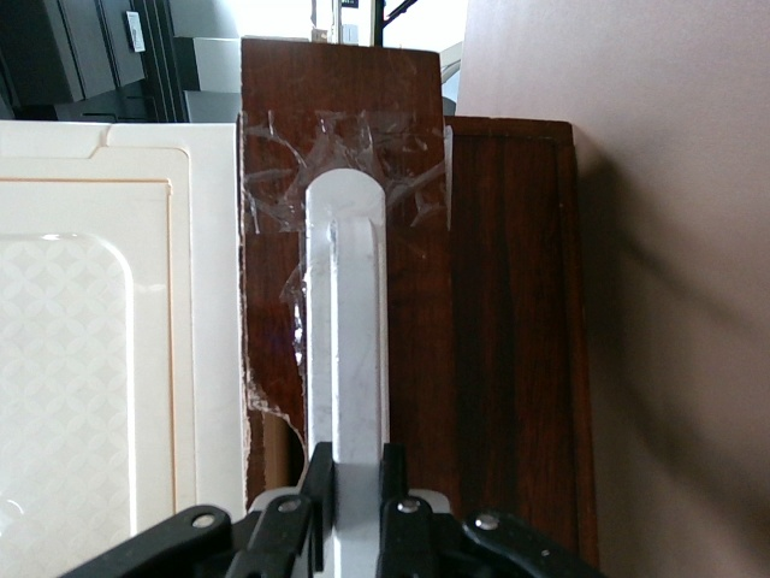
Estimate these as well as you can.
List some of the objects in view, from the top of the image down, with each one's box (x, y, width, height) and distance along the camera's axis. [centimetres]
1. brown wooden board: [242, 40, 355, 522], 28.3 cm
2. white panel door: [0, 123, 244, 453], 26.7 cm

